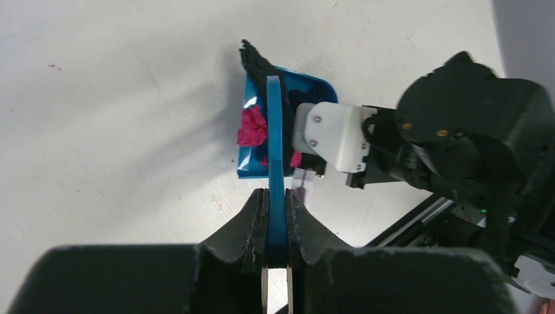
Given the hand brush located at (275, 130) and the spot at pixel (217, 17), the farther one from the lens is the spot at pixel (217, 17).
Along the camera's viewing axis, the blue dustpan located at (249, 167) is 33.7 cm out.
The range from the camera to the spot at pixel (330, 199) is 42.1 cm.
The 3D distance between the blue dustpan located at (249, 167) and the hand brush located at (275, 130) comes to 20.8 cm.
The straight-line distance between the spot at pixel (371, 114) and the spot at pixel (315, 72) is 15.1 cm.
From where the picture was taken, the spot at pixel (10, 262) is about 28.4 cm away.
